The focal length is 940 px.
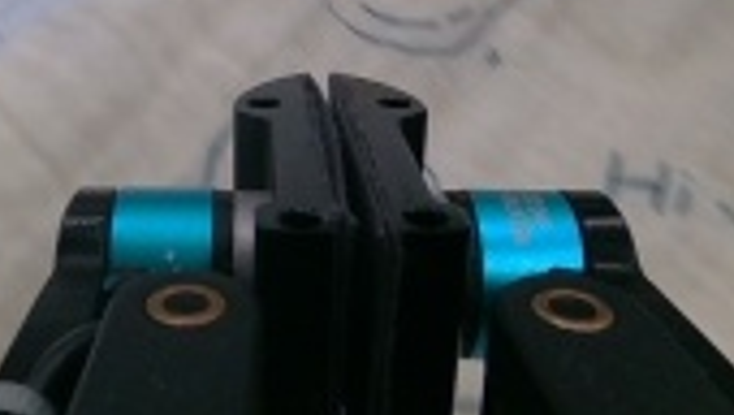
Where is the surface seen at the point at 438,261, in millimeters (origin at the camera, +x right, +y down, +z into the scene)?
(5, 4, 78)

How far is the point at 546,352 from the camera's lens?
6.9cm

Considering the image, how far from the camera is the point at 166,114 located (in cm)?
15.6

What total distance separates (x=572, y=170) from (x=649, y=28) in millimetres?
42

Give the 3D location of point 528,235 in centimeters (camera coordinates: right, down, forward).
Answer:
(1.3, 0.2, 8.2)

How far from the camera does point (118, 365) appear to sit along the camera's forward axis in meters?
0.063

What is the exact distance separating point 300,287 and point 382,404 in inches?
0.48

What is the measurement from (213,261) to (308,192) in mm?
10

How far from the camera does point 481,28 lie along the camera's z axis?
0.601 feet

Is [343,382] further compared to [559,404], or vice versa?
[343,382]

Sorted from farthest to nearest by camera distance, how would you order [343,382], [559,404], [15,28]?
[15,28], [343,382], [559,404]

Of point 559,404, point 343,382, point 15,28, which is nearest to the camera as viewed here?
point 559,404

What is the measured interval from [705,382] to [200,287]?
0.117 feet

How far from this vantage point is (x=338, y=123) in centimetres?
10.2

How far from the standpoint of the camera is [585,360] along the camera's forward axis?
0.069 m

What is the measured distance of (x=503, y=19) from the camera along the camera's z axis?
0.186 metres

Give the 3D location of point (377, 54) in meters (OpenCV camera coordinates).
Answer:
(0.002, -0.028, 0.173)

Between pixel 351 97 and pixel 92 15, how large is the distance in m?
0.075

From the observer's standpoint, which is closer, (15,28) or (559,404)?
(559,404)

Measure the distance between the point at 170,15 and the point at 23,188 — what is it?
0.144 feet

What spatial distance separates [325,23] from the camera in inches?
6.85

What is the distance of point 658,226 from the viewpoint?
170 mm
